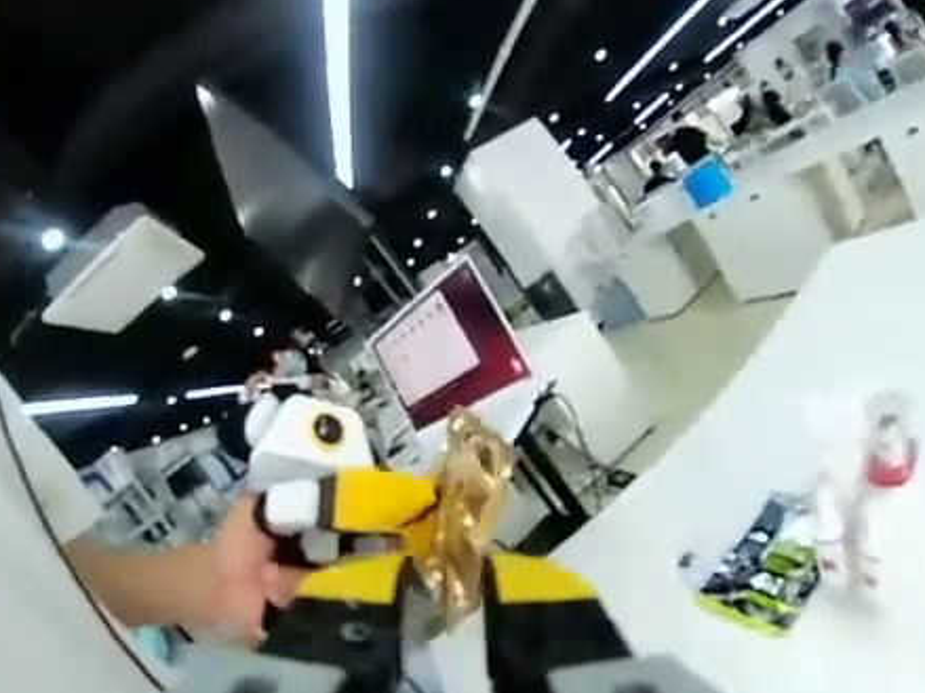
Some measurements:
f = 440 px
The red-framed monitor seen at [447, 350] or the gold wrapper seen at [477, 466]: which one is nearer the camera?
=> The gold wrapper
